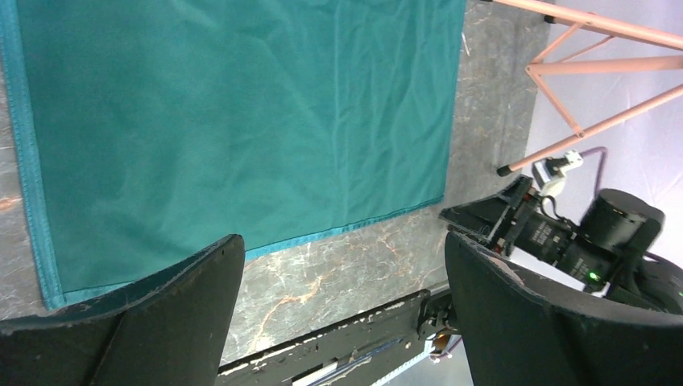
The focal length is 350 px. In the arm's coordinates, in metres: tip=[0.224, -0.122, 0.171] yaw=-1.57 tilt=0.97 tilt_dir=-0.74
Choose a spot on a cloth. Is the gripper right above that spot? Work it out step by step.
Cloth: at (233, 121)
Going straight down, the gripper lands at: (190, 184)
Offset right in the picture ≈ 0.039 m
Offset up in the picture ≈ 0.047 m
Picture right, in the arm's axes = (cos(yaw), sin(yaw)) = (cos(-1.57), sin(-1.57)) = (0.001, -1.000)
Picture up, in the arm's axes = (-sin(yaw), cos(yaw)) = (1.000, 0.001)
Move = offset right × picture right + offset up × picture up = 0.039 × (0.001, -1.000) + 0.047 × (1.000, 0.001) = (0.047, -0.039) m
Goal = tip + move = (0.224, -0.122) + (0.047, -0.039) = (0.271, -0.161) m
Length of the move = √(0.047² + (-0.039)²) = 0.061 m
Lined up (within 0.02 m)? 0.061 ≥ 0.02, so no
